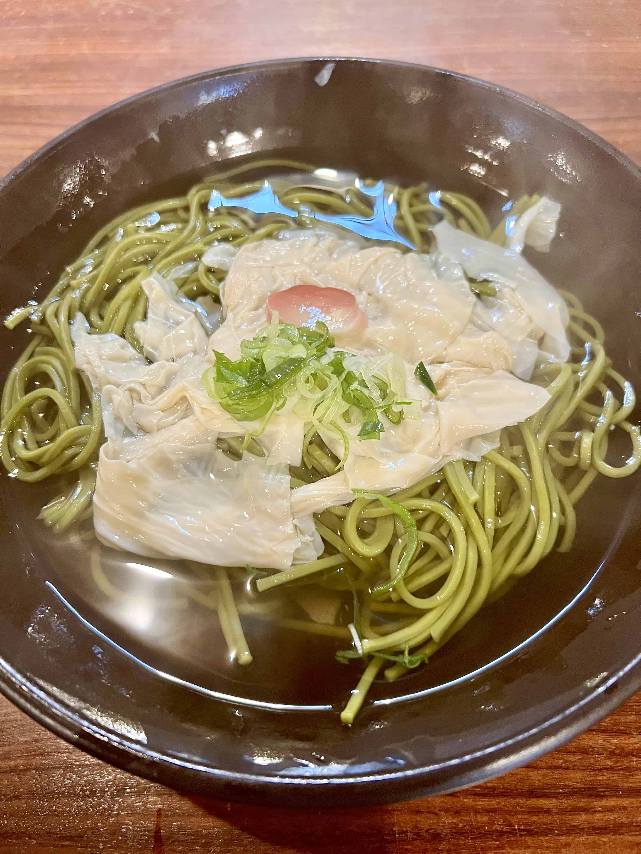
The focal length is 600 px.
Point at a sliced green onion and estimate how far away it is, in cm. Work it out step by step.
Position in the image: (410, 541)
Edge pixels: (390, 498), (390, 592)
Size in the image = 592 - 498 = 94 px
Real size: about 3.2 cm
Depth = focal length * real size / size in the image = 600 * 3.2 / 94 = 20.4 cm
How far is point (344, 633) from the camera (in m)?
0.206
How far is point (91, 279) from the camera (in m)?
0.263
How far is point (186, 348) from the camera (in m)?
0.242
